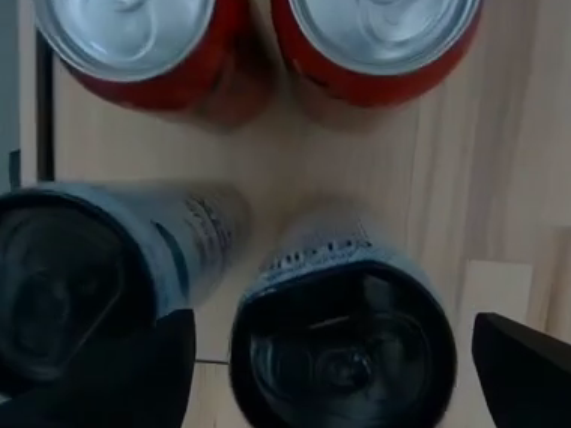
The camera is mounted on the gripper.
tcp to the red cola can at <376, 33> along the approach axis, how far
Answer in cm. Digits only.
5.2

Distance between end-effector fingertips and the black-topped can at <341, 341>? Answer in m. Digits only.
0.006

